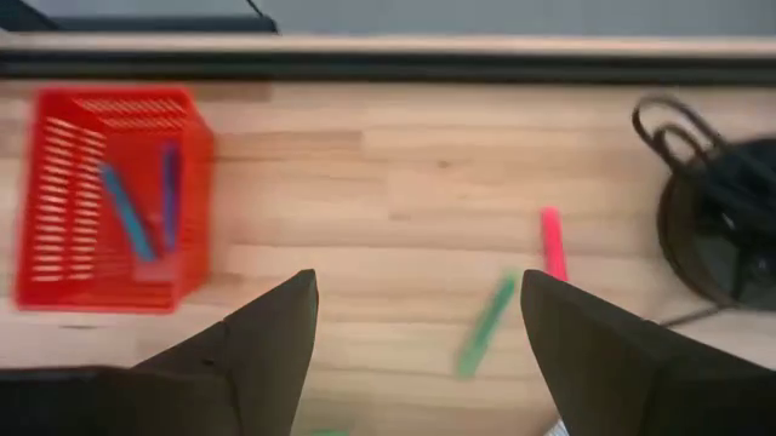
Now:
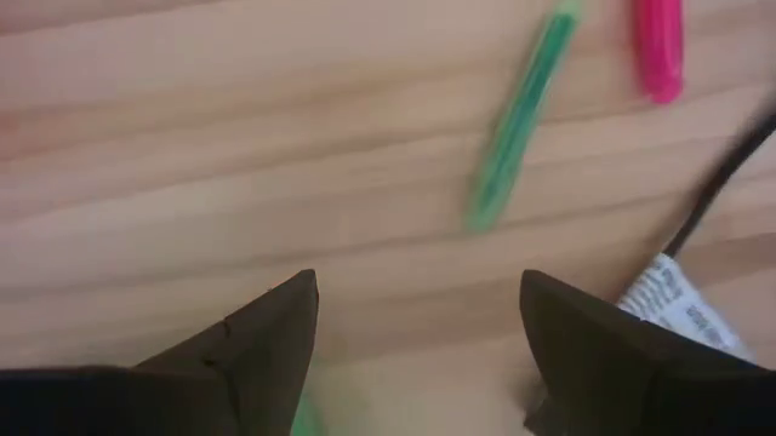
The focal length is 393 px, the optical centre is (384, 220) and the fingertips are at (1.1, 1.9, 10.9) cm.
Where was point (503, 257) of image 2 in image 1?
[480, 394]
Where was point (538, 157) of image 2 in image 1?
[498, 344]
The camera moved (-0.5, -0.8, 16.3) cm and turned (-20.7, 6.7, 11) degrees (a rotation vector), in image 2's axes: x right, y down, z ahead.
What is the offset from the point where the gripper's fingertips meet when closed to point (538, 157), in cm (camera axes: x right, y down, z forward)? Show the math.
Same point in image 1: (498, 344)
Lens distortion: small
Without the rotation = (498, 344) rotated by (20.7, -6.7, -11) degrees = (453, 179)
Shift in x = 453 - 538 = -85 px
Pixels from centre = 453 - 384 = 69 px
Depth = (focal length * move right - pixels from centre * move ahead) / shift = (393 * (-0.5) - 69 * 16.3) / (-85) = (-196.5 - 1124.7) / (-85) = -1321.2 / (-85) = 15.5 cm
Right of the camera = (x - centre x) * depth / focal length = (538 - 384) * 15.5 / 393 = 6.1 cm
Down from the camera = (y - centre y) * depth / focal length = (157 - 220) * 15.5 / 393 = -2.5 cm
Offset = (right, down, depth) - fingertips = (6.1, -2.5, 15.5) - (1.1, 1.9, 10.9) = (5.0, -4.4, 4.6) cm
Between the fingers? no
